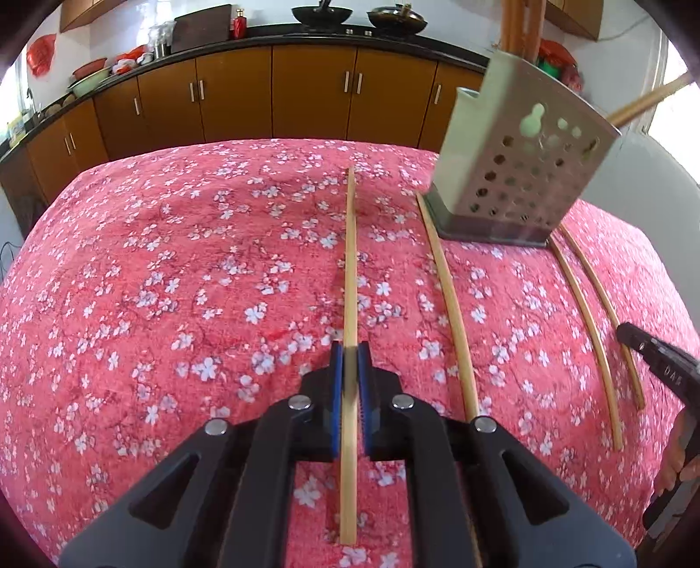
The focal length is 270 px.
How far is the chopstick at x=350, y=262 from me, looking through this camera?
6.3 inches
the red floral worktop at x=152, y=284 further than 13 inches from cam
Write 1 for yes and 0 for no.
0
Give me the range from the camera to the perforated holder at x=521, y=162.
5.3 inches
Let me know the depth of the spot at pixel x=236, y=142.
10.2 inches
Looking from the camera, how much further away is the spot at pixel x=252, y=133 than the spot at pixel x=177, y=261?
39.0 inches
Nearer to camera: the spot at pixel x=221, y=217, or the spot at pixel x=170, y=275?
the spot at pixel x=170, y=275
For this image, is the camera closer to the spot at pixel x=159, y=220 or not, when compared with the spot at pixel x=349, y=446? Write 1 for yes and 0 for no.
0
